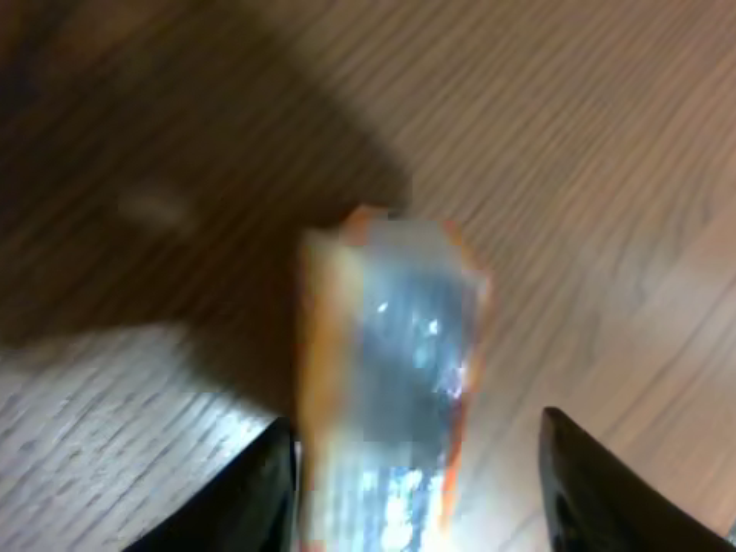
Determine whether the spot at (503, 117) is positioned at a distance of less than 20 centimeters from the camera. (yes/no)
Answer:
yes
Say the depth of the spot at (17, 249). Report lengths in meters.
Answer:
0.098 meters
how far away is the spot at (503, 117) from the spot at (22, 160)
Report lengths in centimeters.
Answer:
11.5 centimeters
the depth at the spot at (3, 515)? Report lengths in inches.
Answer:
4.3 inches
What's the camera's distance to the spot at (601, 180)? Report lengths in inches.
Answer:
6.7 inches
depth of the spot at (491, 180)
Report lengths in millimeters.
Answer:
146 millimeters
